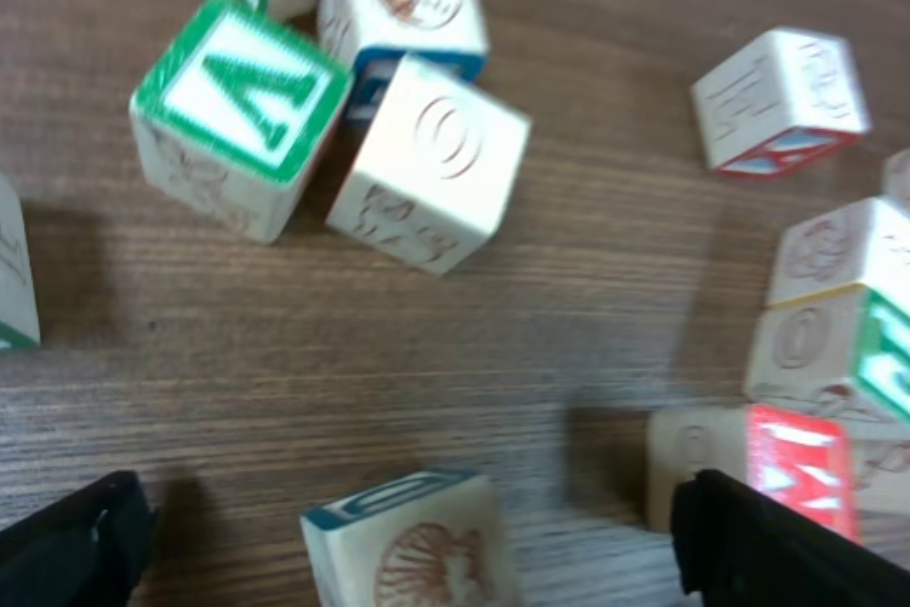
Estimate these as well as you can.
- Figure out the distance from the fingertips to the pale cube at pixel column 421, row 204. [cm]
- 5.4 centimetres, roughly.
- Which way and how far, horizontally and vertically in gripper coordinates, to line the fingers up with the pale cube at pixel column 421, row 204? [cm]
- To center the pale cube at pixel column 421, row 204 on the tool axis, the gripper moves 0.1 centimetres right and 4.1 centimetres up.
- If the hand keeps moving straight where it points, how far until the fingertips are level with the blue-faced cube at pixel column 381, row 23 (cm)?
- 5.8 centimetres or so.
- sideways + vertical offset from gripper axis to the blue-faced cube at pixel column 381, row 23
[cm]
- Move the gripper 0.7 centimetres left and 7.3 centimetres up.
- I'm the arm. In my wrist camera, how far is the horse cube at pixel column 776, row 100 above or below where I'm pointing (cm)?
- Should be 5.4 centimetres up.
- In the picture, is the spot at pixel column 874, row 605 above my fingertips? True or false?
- False.
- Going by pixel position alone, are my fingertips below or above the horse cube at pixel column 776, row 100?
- The fingertips appear below the horse cube at pixel column 776, row 100 in the picture.
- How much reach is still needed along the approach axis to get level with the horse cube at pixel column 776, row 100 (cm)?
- 9.6 centimetres forward.
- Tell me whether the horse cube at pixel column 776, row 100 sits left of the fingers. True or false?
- False
